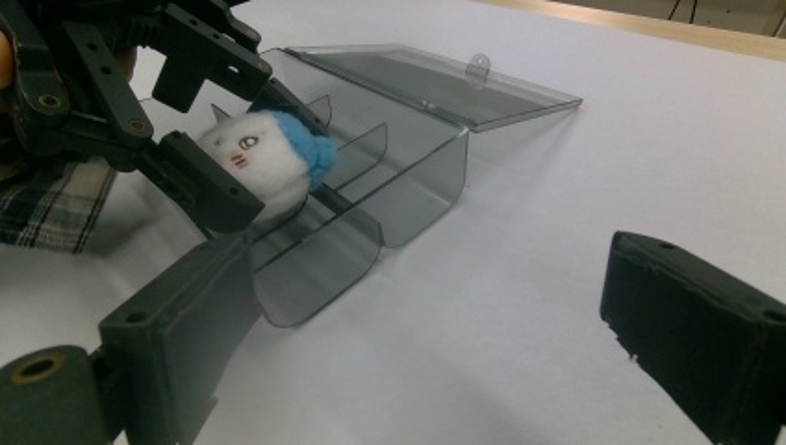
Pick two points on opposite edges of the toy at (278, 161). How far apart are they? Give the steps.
Actual size ≈ 4.3 cm
Edge pixels: (244, 114), (305, 198)
Size in pixels = √((305 - 244)² + (198 - 114)²) = 104 px
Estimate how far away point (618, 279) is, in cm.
8.5
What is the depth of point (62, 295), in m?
0.202
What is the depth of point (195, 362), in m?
0.066
